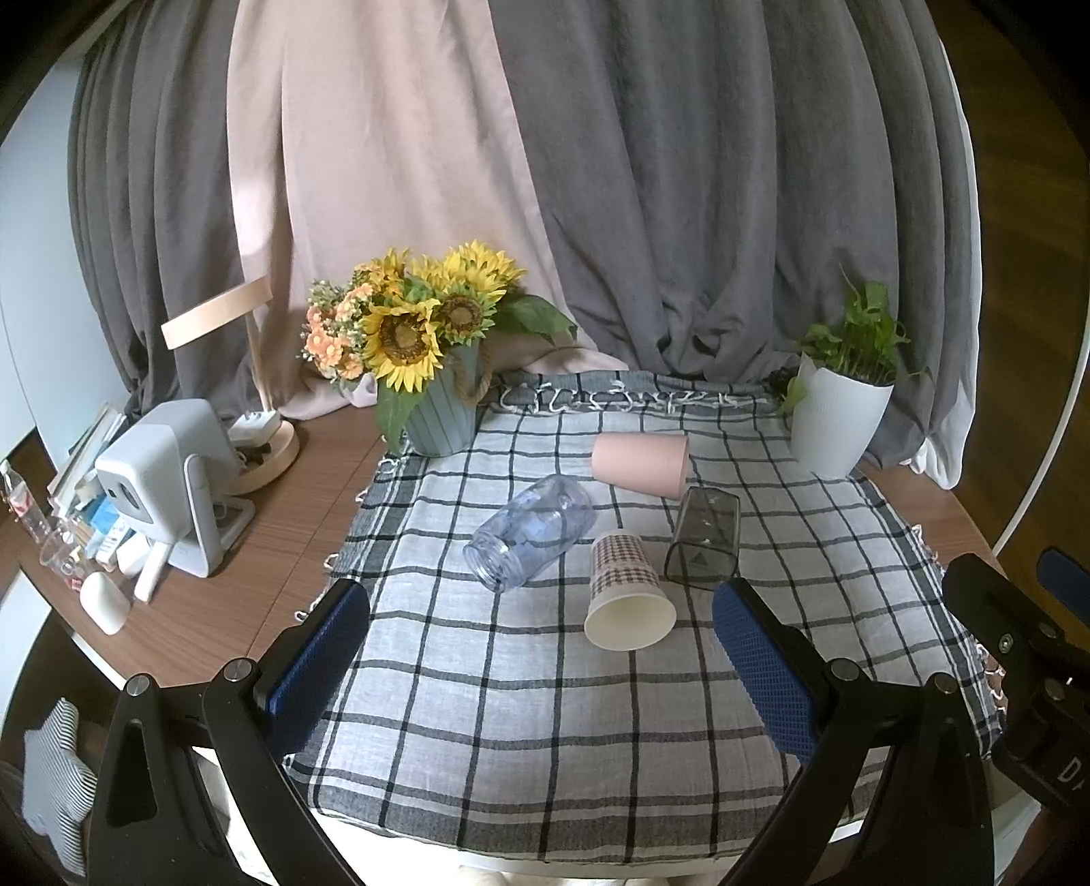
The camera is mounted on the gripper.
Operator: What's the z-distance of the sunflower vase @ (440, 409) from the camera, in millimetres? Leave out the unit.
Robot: 510
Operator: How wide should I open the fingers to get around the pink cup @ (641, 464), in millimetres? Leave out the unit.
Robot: 69
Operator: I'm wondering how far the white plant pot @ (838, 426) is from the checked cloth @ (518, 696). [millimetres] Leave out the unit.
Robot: 476
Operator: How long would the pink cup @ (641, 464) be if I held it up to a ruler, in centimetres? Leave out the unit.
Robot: 11.5
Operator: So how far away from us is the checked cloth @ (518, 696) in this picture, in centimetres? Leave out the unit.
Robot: 29.0
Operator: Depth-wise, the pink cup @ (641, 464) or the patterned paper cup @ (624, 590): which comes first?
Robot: patterned paper cup
